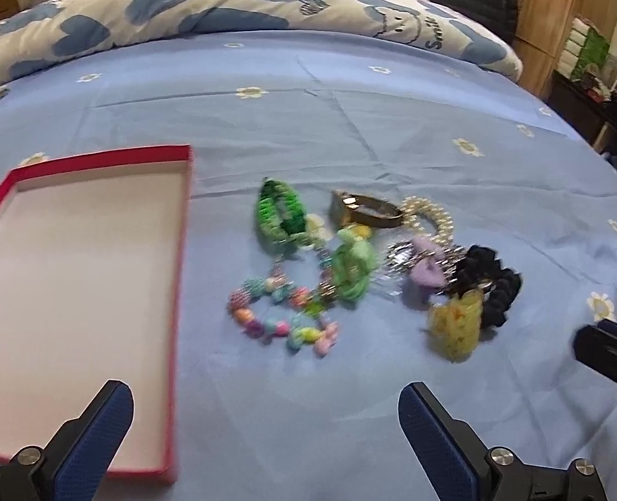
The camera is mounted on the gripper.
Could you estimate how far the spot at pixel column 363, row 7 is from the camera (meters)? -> 0.79 m.
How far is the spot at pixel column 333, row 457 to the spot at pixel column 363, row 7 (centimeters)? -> 105 cm.
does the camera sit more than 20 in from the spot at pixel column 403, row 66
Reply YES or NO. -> YES.
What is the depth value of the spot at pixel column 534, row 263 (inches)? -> 12 in.
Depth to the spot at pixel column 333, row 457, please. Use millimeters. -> 150 mm.
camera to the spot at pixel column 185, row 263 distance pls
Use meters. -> 0.23 m.
